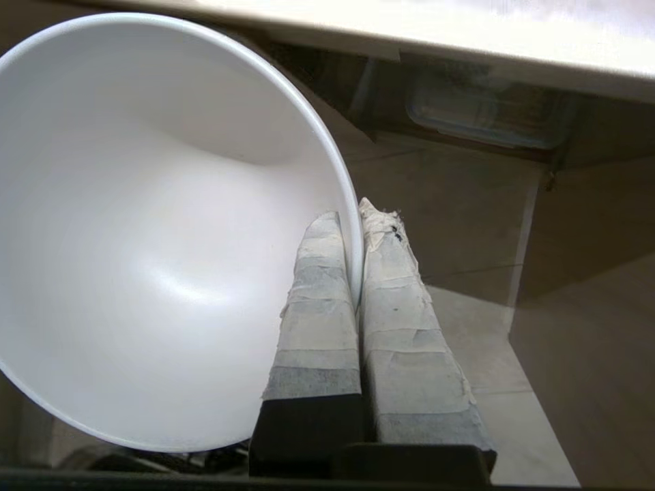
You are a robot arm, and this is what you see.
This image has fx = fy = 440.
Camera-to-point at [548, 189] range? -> around 97.9 cm
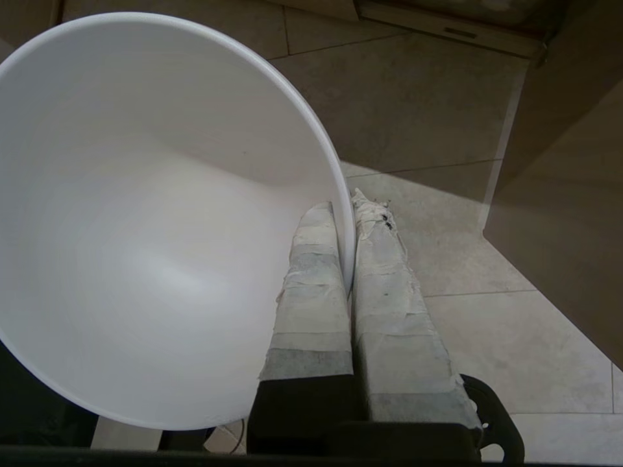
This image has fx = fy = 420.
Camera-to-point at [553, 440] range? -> around 112.2 cm
